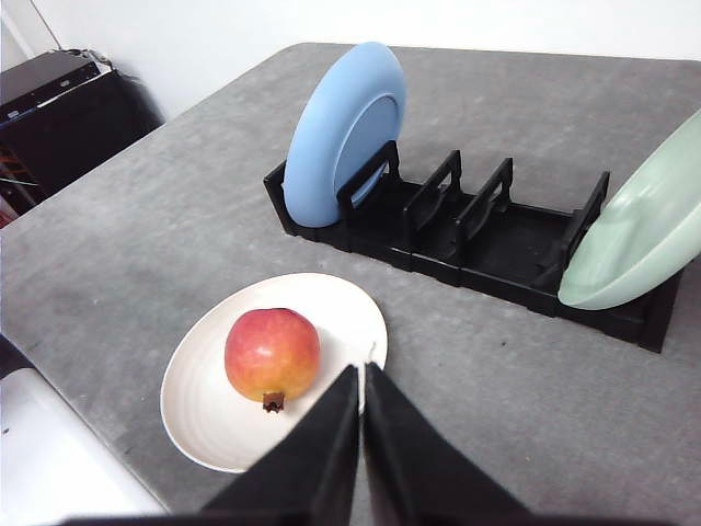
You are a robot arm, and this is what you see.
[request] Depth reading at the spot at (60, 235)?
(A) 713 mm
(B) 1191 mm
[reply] A
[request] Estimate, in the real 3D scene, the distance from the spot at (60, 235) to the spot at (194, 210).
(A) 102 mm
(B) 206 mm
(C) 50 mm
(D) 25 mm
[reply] B
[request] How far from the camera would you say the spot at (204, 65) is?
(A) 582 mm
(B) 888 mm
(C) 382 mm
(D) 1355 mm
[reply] D
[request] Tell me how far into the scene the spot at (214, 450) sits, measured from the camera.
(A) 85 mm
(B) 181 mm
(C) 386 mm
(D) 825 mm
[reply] C
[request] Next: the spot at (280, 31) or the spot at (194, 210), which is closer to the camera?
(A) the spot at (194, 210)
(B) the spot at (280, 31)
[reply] A
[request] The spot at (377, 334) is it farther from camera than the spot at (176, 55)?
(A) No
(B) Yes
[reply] A
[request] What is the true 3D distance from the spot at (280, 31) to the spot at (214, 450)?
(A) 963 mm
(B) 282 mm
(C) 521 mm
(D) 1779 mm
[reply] A
